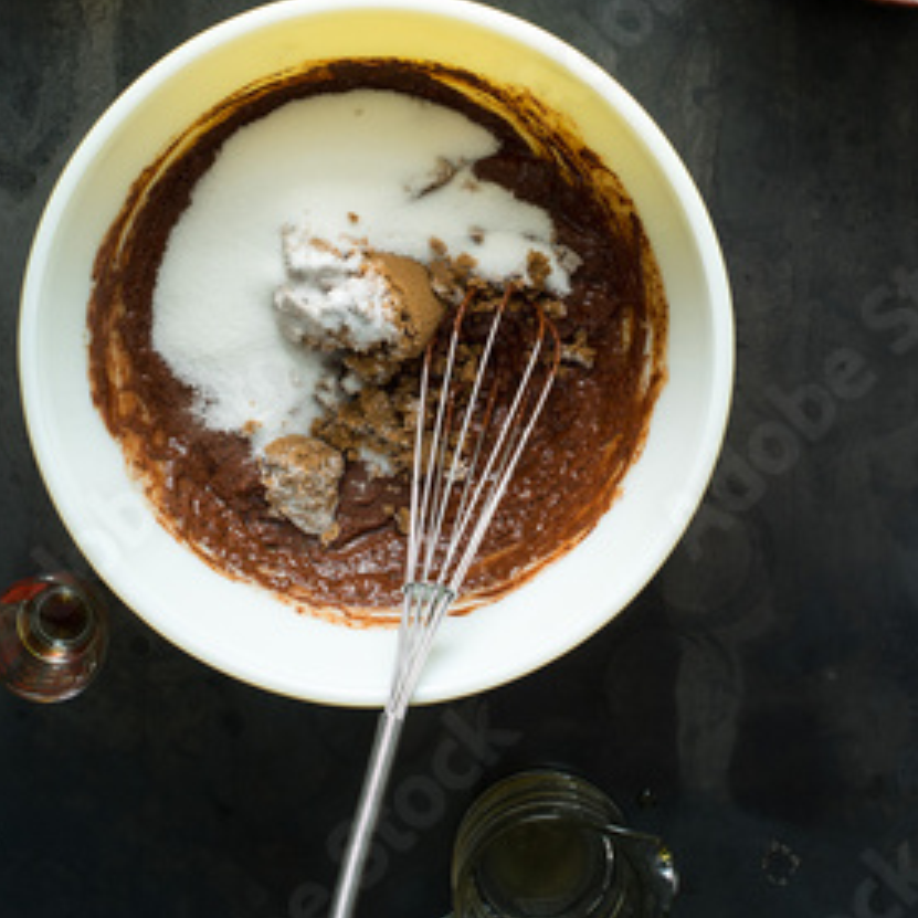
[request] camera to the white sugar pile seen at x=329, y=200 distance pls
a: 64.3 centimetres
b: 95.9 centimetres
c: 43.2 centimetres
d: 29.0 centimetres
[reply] a
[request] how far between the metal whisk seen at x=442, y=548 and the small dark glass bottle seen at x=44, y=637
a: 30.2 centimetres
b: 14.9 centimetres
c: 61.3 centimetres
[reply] b
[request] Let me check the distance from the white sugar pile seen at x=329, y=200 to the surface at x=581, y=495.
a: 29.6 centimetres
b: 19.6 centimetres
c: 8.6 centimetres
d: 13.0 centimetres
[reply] d
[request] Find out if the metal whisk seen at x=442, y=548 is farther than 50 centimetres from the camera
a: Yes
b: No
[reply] a
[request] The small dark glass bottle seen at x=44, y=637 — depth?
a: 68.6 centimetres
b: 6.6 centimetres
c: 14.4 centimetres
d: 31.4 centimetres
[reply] a
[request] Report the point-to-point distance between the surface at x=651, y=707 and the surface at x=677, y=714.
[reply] 1.0 centimetres
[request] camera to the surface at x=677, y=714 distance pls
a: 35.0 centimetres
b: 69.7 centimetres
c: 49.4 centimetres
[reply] b
